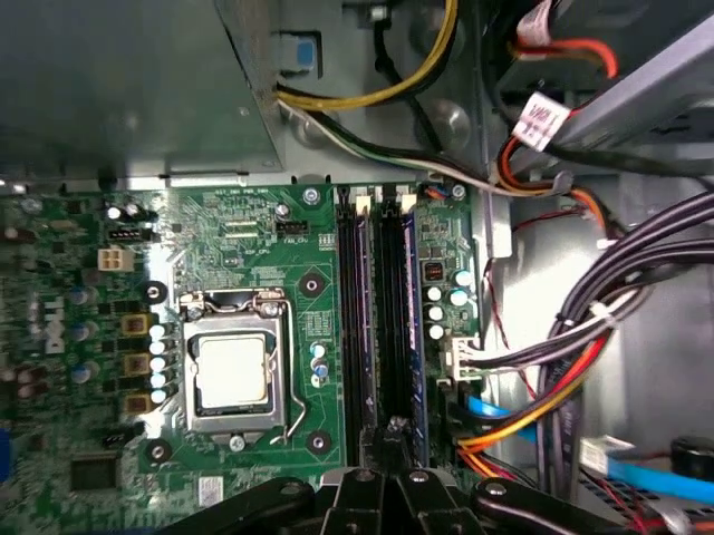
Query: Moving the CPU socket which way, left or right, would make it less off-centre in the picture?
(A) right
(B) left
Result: A
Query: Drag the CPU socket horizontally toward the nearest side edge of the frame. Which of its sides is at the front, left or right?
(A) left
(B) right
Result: A
